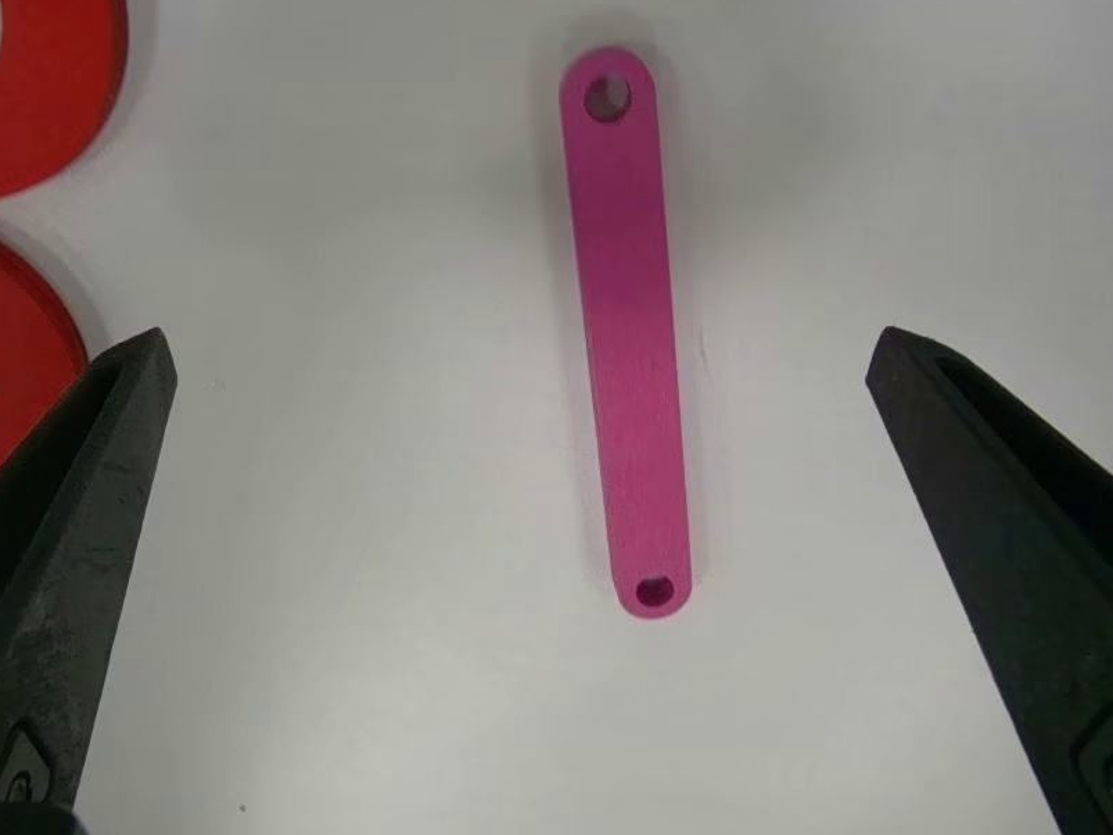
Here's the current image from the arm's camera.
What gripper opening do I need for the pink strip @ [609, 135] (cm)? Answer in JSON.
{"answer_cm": 1.8}
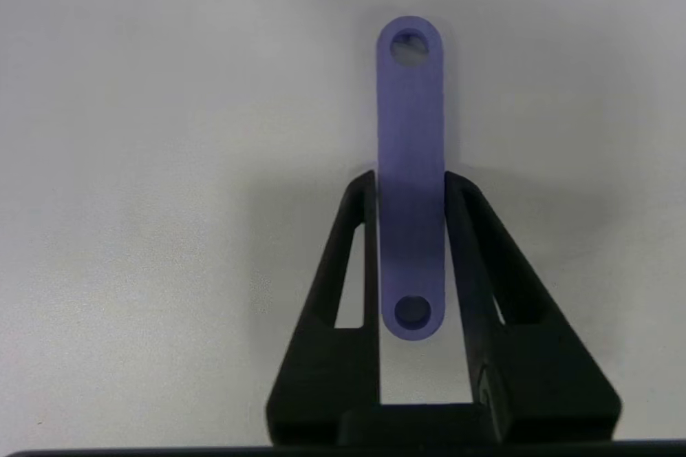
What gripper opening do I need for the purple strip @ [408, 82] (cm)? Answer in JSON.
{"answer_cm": 1.7}
